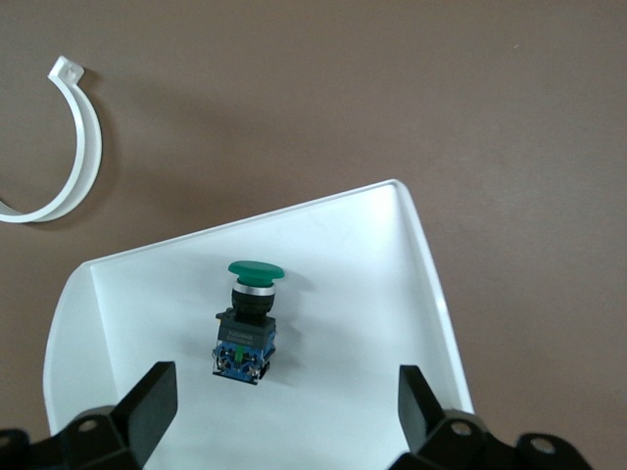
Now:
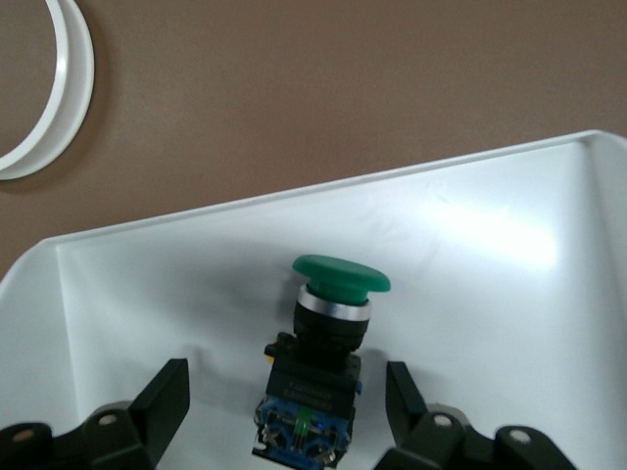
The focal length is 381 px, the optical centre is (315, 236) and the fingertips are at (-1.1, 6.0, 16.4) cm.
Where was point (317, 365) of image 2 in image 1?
[245, 321]
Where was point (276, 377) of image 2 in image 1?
[222, 330]
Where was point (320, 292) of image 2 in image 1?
[244, 281]
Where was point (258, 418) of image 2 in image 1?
[214, 354]
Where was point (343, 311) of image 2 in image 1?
[257, 291]
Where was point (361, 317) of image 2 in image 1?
[269, 293]
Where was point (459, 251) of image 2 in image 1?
[327, 252]
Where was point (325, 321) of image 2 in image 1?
[248, 297]
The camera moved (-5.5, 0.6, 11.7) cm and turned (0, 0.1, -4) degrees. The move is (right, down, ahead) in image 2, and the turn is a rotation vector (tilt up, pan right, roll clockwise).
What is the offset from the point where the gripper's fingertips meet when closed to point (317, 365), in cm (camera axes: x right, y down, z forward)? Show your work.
In image 1: (245, 321)
Lens distortion: small
Without the rotation = (245, 321) rotated by (0, -0.1, 4) degrees = (239, 316)
Shift in x = 239 - 317 = -78 px
Pixels from centre = 239 - 315 = -76 px
Depth = (focal length · move right - pixels from centre · move ahead) / shift = (381 · (-5.5) - (-76) · 11.7) / (-78) = (-2095.5 - (-889.2)) / (-78) = -1206.3 / (-78) = 15.5 cm
Right of the camera = (x - centre x) · depth / focal length = (317 - 315) · 15.5 / 381 = 0.1 cm
Down from the camera = (y - centre y) · depth / focal length = (365 - 236) · 15.5 / 381 = 5.2 cm
Offset = (right, down, depth) - fingertips = (0.1, 5.2, 15.5) - (-1.1, 6.0, 16.4) = (1.2, -0.8, -0.9) cm
Is that point where the fingertips would close? yes
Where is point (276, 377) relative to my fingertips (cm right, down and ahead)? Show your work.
In image 1: (222, 330)
Lens distortion: small
Without the rotation = (222, 330) rotated by (0, -0.1, 4) degrees = (215, 323)
Shift in x = 215 - 276 = -61 px
Pixels from centre = 215 - 315 = -100 px
Depth = (focal length · move right - pixels from centre · move ahead) / shift = (381 · (-5.5) - (-100) · 11.7) / (-61) = (-2095.5 - (-1170)) / (-61) = -925.5 / (-61) = 15.2 cm
Right of the camera = (x - centre x) · depth / focal length = (276 - 315) · 15.2 / 381 = -1.6 cm
Down from the camera = (y - centre y) · depth / focal length = (377 - 236) · 15.2 / 381 = 5.6 cm
Offset = (right, down, depth) - fingertips = (-1.6, 5.6, 15.2) - (-1.1, 6.0, 16.4) = (-0.5, -0.4, -1.2) cm
Is that point where the fingertips would close? yes
